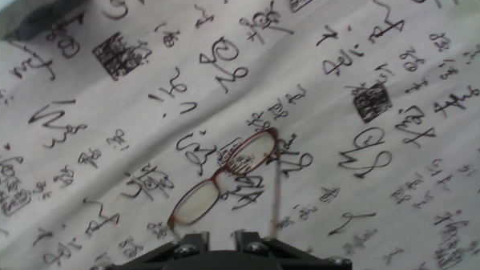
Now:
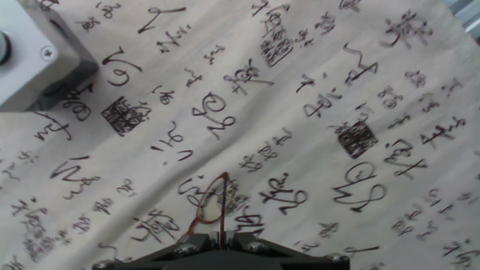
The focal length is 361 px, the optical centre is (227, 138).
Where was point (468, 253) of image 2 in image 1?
[457, 223]
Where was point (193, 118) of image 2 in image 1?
[200, 66]
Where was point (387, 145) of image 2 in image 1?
[400, 111]
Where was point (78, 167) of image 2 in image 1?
[63, 113]
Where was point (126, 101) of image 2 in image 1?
[122, 38]
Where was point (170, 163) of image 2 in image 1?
[170, 116]
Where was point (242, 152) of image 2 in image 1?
[251, 108]
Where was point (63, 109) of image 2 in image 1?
[46, 42]
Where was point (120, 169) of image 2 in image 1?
[112, 118]
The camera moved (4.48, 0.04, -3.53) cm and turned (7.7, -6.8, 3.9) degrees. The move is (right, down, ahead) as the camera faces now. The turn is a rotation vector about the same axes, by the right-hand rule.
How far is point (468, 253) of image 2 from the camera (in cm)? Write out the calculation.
Match in image 1: (457, 223)
Lens distortion: small
Without the rotation = (457, 223) rotated by (-7.7, 6.8, -3.9) degrees = (542, 267)
Disparity in x = 542 - 468 = 74 px
Pixels from centre = 542 - 227 = 315 px
Depth = (focal length * move right - pixels from centre * move ahead) / disparity = (361 * 4.48 - 315 * (-3.53)) / 74 = (1617.28 - (-1111.95)) / 74 = 2729.23 / 74 = 36.9 cm
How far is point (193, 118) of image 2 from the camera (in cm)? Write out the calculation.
Match in image 1: (200, 66)
Lens distortion: small
Without the rotation = (200, 66) rotated by (-7.7, 6.8, -3.9) degrees = (240, 116)
Disparity in x = 240 - 193 = 47 px
Pixels from centre = 240 - 227 = 13 px
Depth = (focal length * move right - pixels from centre * move ahead) / disparity = (361 * 4.48 - 13 * (-3.53)) / 47 = (1617.28 - (-45.89)) / 47 = 1663.17 / 47 = 35.4 cm
